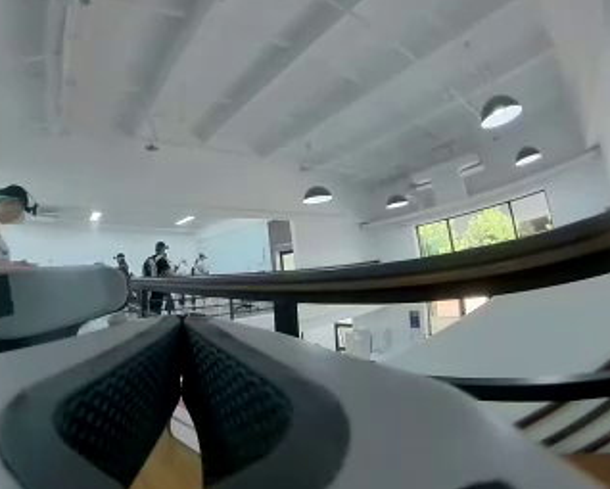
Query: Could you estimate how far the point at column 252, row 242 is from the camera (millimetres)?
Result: Estimated at 6075 mm.
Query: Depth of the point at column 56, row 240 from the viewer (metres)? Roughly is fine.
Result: Approximately 3.69 m.
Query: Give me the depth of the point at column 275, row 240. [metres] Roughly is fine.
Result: Roughly 6.18 m.
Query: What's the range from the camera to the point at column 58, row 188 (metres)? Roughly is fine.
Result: Close to 3.21 m.
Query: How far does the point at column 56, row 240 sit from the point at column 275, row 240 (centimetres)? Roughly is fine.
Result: roughly 424 cm
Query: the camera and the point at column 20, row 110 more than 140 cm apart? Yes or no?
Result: yes
